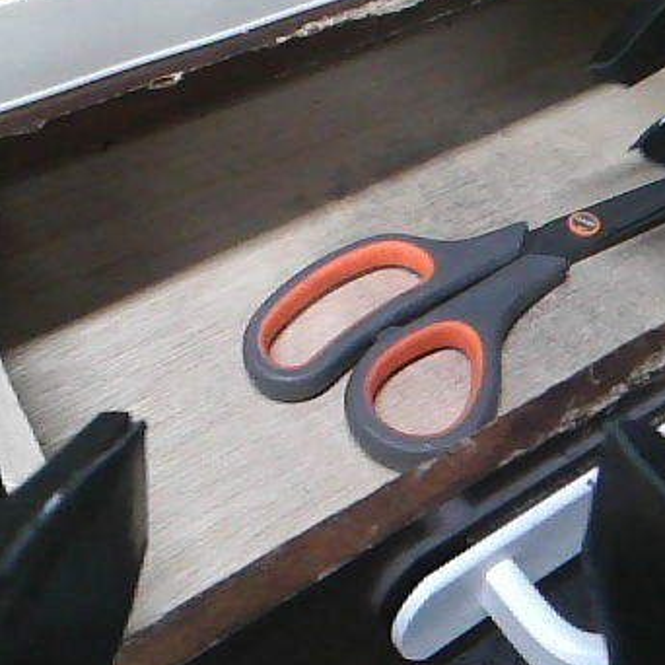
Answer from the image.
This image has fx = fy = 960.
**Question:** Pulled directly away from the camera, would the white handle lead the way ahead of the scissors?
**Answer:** No

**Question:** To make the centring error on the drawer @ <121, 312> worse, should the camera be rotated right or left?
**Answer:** Right

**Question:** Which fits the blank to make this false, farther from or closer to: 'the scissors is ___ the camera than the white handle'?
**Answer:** Closer to

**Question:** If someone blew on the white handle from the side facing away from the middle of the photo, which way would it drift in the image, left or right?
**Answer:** Left

